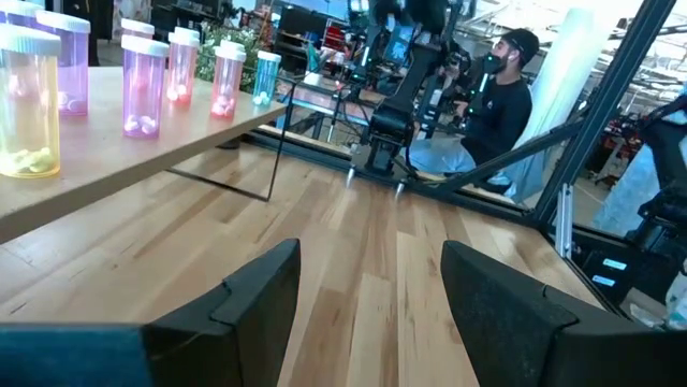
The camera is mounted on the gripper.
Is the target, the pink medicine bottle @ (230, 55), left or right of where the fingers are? Looks like left.
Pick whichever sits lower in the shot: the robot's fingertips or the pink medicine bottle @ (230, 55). The robot's fingertips are lower in the shot.
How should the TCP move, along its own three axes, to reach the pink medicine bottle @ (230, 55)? Go 11.4 cm to the left, 6.8 cm up and 23.5 cm forward.
